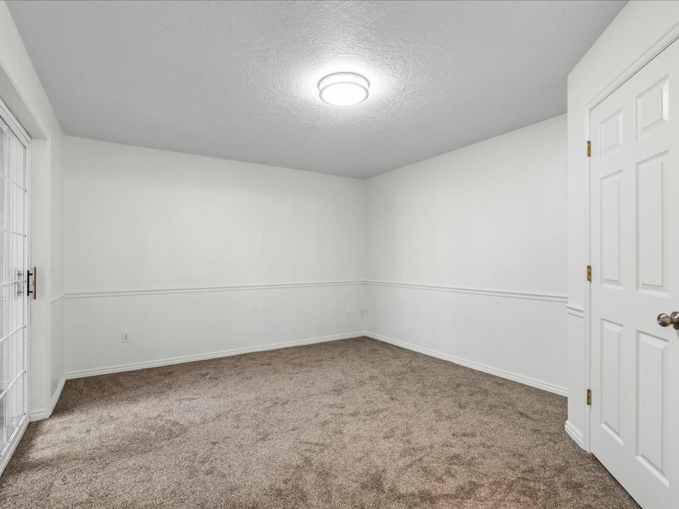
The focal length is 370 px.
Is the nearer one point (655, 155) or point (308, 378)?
point (655, 155)

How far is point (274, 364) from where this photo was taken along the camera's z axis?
433 centimetres

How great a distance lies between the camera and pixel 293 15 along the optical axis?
1943 mm

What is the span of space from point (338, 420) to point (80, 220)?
3357mm

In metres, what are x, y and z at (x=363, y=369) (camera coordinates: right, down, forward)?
(0.27, 1.28, 4.09)

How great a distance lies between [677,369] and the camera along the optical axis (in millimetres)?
1516

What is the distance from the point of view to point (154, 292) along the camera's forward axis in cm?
427

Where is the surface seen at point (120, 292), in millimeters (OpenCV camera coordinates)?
(-2415, 419, 4091)

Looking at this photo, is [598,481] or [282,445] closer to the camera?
[598,481]

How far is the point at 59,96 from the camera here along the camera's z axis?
9.52ft

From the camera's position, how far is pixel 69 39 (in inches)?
85.2

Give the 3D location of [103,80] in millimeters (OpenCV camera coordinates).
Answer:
(-1680, -1239, 2649)

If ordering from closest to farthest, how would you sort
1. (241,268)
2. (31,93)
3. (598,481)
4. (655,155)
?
1. (655,155)
2. (598,481)
3. (31,93)
4. (241,268)

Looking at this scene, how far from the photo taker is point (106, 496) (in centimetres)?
193

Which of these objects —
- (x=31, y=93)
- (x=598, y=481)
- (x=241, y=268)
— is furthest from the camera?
(x=241, y=268)

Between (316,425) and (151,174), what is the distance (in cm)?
334

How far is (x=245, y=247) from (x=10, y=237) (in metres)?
2.62

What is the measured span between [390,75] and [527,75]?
96 centimetres

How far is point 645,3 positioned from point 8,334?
3987 mm

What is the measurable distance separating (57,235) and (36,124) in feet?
3.84

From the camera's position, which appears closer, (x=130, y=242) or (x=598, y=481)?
(x=598, y=481)

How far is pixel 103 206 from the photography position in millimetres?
4024

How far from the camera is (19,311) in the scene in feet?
8.68
